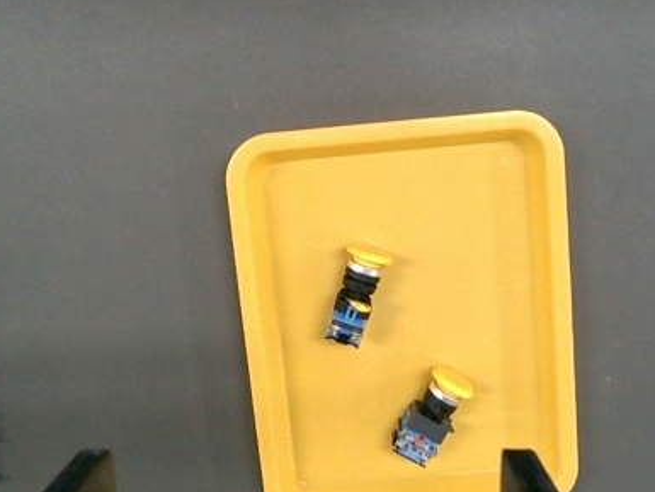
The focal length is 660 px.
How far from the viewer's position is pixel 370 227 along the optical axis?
1.804 ft

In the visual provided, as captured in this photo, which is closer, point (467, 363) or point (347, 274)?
point (347, 274)

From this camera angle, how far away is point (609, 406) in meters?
0.566

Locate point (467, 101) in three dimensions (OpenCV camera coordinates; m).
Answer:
(0.114, -0.118, 0.533)

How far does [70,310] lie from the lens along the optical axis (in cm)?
57.5

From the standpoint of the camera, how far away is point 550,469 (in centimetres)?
56.3

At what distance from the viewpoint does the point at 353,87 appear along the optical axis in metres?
0.535

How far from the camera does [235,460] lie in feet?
1.932

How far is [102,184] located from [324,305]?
0.213 m

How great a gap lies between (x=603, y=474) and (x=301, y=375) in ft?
0.918

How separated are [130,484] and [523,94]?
0.482 metres

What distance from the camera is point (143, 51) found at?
53.9cm

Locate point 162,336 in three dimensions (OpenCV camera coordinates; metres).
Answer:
(-0.143, 0.078, 0.575)

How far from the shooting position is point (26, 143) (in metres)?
0.555

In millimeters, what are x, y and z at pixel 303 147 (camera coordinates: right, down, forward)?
(-19, -79, 524)

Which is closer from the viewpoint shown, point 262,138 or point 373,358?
point 262,138

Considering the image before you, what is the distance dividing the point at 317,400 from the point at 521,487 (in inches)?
17.86

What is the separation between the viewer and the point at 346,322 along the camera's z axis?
0.523 meters

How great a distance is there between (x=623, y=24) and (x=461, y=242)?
0.709 ft

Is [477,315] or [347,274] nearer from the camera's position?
[347,274]

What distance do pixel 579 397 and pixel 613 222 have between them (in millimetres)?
154
